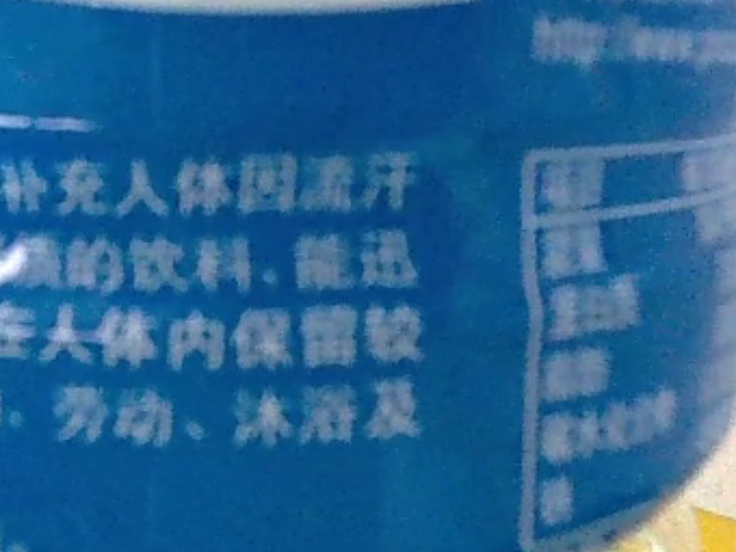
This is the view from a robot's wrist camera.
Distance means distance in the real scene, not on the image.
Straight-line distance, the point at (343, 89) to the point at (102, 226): 0.7 inches.
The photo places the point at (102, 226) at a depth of 2.1 inches.
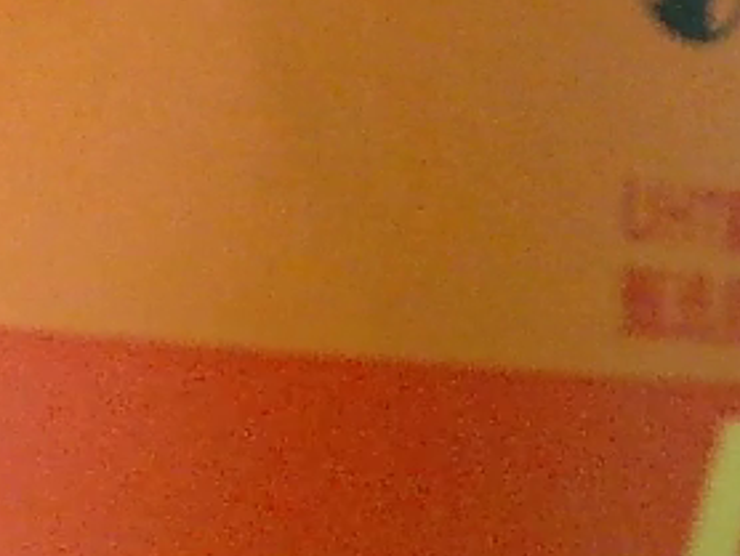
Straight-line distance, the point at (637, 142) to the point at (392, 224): 0.5 inches.
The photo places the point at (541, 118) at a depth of 2.1 inches.
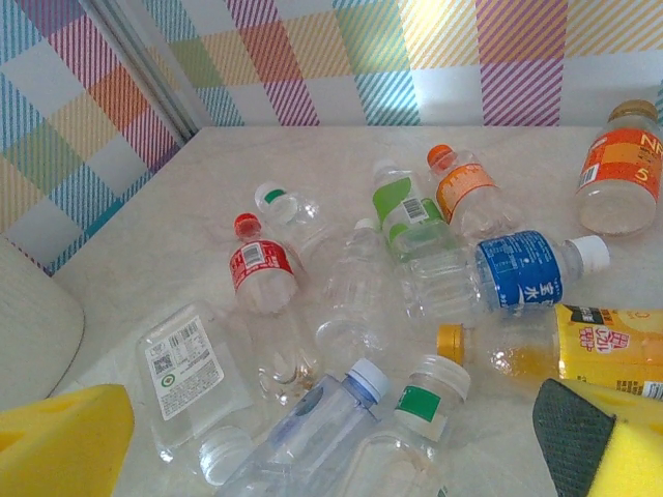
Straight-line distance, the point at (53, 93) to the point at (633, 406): 32.3 inches.
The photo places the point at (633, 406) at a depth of 2.9 inches.
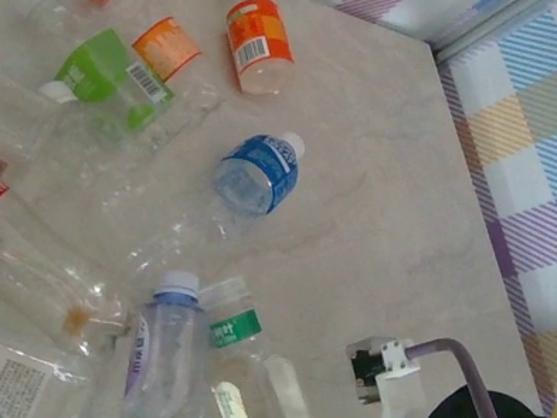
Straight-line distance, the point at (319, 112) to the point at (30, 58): 12.8 inches.
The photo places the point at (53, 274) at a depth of 15.3 inches.
